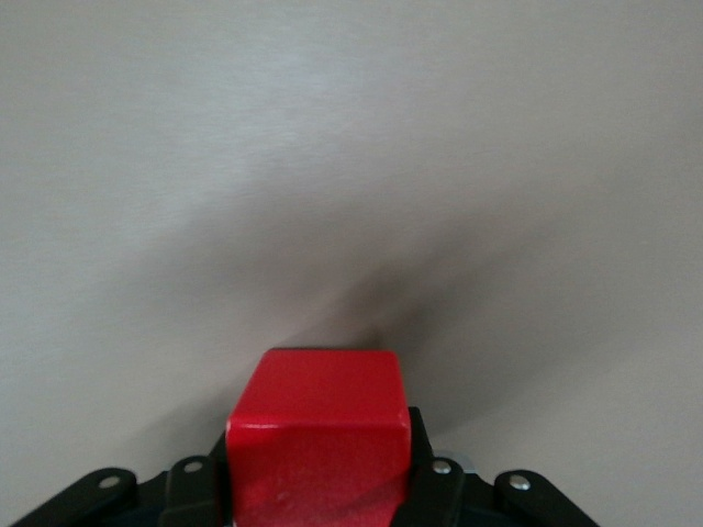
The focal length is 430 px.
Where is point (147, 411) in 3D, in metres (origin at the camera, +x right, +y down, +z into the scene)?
(-0.074, 0.051, 0.152)

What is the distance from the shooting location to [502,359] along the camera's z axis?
0.521 feet

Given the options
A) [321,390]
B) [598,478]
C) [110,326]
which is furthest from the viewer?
[598,478]

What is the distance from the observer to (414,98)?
13.8 cm

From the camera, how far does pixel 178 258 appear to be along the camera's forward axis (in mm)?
142

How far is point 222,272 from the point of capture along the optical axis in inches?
5.68

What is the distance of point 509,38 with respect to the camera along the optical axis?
0.449 feet

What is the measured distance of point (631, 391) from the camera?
16.6 cm

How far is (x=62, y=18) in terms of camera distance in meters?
0.125

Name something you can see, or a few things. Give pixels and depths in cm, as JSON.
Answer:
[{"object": "red block", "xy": [320, 433], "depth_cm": 11.0}]

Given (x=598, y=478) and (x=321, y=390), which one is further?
(x=598, y=478)

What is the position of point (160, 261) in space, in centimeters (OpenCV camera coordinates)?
(-6.5, -0.2, 14.2)

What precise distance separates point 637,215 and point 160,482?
0.177 meters

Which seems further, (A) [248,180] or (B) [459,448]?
(B) [459,448]

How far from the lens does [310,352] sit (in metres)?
0.148

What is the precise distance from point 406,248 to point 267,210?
0.161 feet

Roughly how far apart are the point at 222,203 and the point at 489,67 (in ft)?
0.321

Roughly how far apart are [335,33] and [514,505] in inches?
5.50
